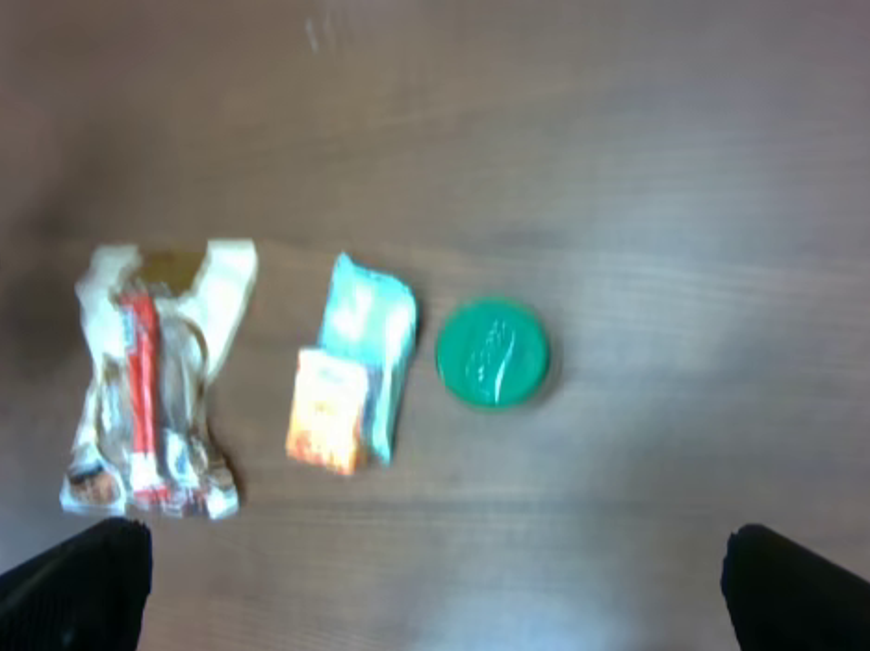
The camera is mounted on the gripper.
Could you tell me how far to the left or right the jar at x=492, y=353 is from the fingers? Answer in a sentence.
The off-center distance of the jar at x=492, y=353 from the gripper centerline is 28 millimeters right.
Give me the range from the camera to the jar at x=492, y=353. Answer in a sentence.
The depth at the jar at x=492, y=353 is 337 millimeters.
